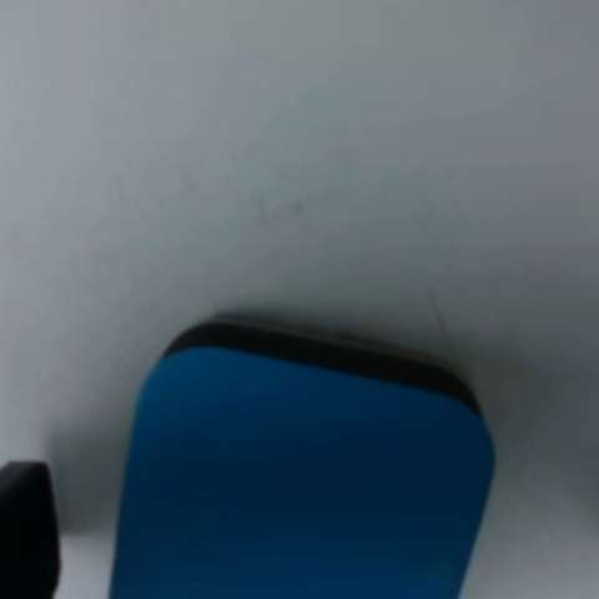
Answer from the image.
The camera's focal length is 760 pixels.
Input: Where does the eraser located at column 308, row 474 sit relative to the end effector, in its frame, along all three axes?
Output: Left: 0.5 centimetres, up: 0.6 centimetres, back: 0.4 centimetres
